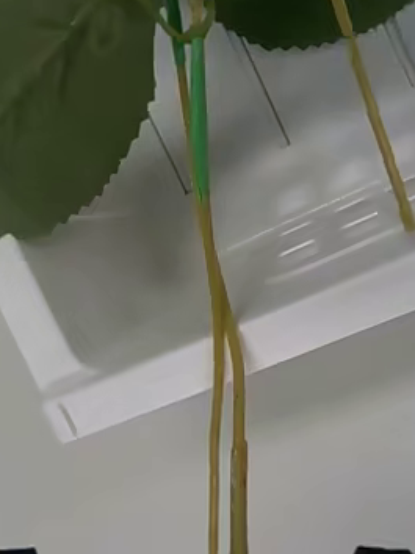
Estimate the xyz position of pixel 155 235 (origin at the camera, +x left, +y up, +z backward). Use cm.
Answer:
(2.4, 1.9, -28.1)

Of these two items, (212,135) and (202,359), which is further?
(212,135)

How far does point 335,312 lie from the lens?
173 mm

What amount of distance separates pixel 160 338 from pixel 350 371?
12.8 centimetres

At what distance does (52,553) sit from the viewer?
0.346 m

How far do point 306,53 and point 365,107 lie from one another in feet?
0.117

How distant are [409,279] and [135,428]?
193mm

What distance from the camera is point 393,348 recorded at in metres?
0.291

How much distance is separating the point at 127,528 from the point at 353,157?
0.226 meters

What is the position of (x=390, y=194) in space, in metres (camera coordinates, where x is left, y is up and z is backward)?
(-0.074, 0.033, -0.248)

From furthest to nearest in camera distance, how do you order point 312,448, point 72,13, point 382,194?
point 312,448
point 382,194
point 72,13

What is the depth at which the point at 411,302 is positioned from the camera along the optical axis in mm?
169

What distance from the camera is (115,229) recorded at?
0.853ft

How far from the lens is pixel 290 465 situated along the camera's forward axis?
1.020 feet

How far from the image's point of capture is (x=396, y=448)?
0.300 m

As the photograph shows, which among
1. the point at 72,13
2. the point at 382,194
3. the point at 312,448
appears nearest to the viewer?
the point at 72,13

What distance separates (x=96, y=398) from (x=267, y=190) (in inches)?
5.02

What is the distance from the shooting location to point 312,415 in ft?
0.998

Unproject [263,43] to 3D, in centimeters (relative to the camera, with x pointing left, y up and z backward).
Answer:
(-2.5, 10.2, -26.5)

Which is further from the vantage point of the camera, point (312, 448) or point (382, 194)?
point (312, 448)

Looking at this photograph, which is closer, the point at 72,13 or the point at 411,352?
the point at 72,13

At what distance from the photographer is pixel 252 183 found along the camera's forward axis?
27.7cm

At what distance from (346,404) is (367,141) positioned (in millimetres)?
126
